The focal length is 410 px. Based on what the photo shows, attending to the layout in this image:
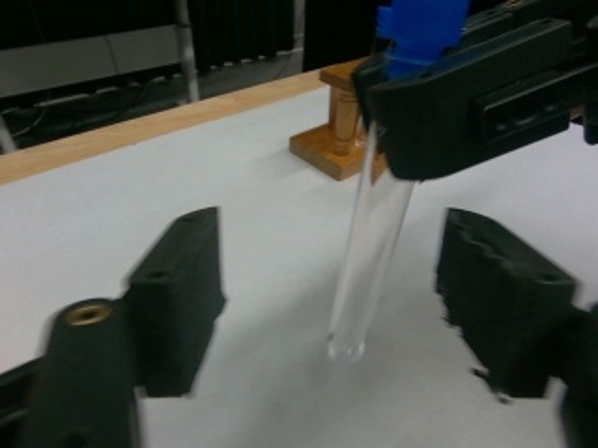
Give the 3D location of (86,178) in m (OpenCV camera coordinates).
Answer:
(-0.178, -0.038, 0.336)

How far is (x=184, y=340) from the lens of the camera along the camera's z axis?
7.8 centimetres

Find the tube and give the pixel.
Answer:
(370,247)

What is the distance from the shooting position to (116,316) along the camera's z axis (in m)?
0.068

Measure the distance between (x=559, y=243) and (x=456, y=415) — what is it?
17.3 centimetres

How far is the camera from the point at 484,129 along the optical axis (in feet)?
0.281

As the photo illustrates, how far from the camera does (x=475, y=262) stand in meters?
0.081

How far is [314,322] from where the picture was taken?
23.1 cm

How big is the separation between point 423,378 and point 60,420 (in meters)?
0.192

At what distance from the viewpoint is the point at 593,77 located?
0.082 metres

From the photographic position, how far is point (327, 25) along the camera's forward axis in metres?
1.400

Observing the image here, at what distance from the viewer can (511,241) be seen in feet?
0.266

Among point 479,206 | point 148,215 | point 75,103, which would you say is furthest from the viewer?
point 75,103

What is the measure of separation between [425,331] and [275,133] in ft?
0.841

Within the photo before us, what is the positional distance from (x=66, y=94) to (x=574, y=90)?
222.4 centimetres

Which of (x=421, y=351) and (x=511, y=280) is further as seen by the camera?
(x=421, y=351)

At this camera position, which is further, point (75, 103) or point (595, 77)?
point (75, 103)

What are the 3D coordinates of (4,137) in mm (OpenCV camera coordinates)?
(-1046, -309, 1411)
